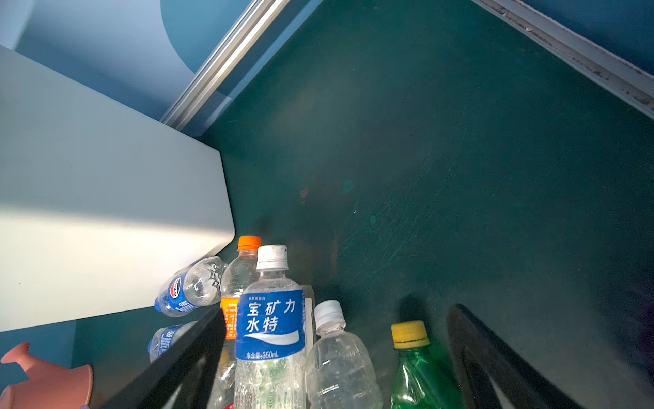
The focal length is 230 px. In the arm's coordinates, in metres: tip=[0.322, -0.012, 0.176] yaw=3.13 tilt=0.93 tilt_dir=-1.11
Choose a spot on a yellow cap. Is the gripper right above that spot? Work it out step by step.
Yellow cap: at (409, 333)
Spot straight below the gripper: (412, 291)
Error right in the image ≈ -0.001 m
Error up in the image ≈ -0.029 m
Image right, in the arm's axes = (cos(yaw), sin(yaw)) = (cos(3.13), sin(3.13)) = (-1.000, 0.012)
Image up, in the arm's axes = (-sin(yaw), cos(yaw)) = (-0.012, -1.000)
Move = error right × image right + error up × image up = -0.001 × (-1.000, 0.012) + (-0.029) × (-0.012, -1.000) = (0.001, 0.029) m
Target = tip + move = (0.322, -0.012) + (0.001, 0.029) = (0.323, 0.017) m
Distance to move = √(0.001² + 0.029²) = 0.029 m
Lined up (within 0.02 m)? 0.029 ≥ 0.02, so no
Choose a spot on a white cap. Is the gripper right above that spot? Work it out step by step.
White cap: at (273, 254)
Spot straight below the gripper: (412, 291)
Error right in the image ≈ -0.112 m
Error up in the image ≈ 0.034 m
Image right, in the arm's axes = (cos(yaw), sin(yaw)) = (cos(3.13), sin(3.13)) = (-1.000, 0.012)
Image up, in the arm's axes = (-sin(yaw), cos(yaw)) = (-0.012, -1.000)
Move = error right × image right + error up × image up = -0.112 × (-1.000, 0.012) + 0.034 × (-0.012, -1.000) = (0.112, -0.035) m
Target = tip + move = (0.322, -0.012) + (0.112, -0.035) = (0.434, -0.047) m
Distance to move = √(0.112² + (-0.035)²) = 0.117 m
Lined up (within 0.02 m)? 0.117 ≥ 0.02, so no
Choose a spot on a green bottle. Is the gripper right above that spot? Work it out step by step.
Green bottle: at (423, 388)
Spot straight below the gripper: (412, 291)
Error right in the image ≈ 0.007 m
Error up in the image ≈ -0.064 m
Image right, in the arm's axes = (cos(yaw), sin(yaw)) = (cos(3.13), sin(3.13)) = (-1.000, 0.012)
Image up, in the arm's axes = (-sin(yaw), cos(yaw)) = (-0.012, -1.000)
Move = error right × image right + error up × image up = 0.007 × (-1.000, 0.012) + (-0.064) × (-0.012, -1.000) = (-0.006, 0.064) m
Target = tip + move = (0.322, -0.012) + (-0.006, 0.064) = (0.316, 0.052) m
Distance to move = √((-0.006)² + 0.064²) = 0.064 m
Lined up (within 0.02 m)? 0.064 ≥ 0.02, so no
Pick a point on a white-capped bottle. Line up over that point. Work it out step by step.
White-capped bottle: at (269, 385)
Spot straight below the gripper: (412, 291)
Error right in the image ≈ -0.098 m
Error up in the image ≈ -0.062 m
Image right, in the arm's axes = (cos(yaw), sin(yaw)) = (cos(3.13), sin(3.13)) = (-1.000, 0.012)
Image up, in the arm's axes = (-sin(yaw), cos(yaw)) = (-0.012, -1.000)
Move = error right × image right + error up × image up = -0.098 × (-1.000, 0.012) + (-0.062) × (-0.012, -1.000) = (0.099, 0.061) m
Target = tip + move = (0.322, -0.012) + (0.099, 0.061) = (0.421, 0.049) m
Distance to move = √(0.099² + 0.061²) = 0.116 m
Already lined up (within 0.02 m)? 0.116 ≥ 0.02, so no
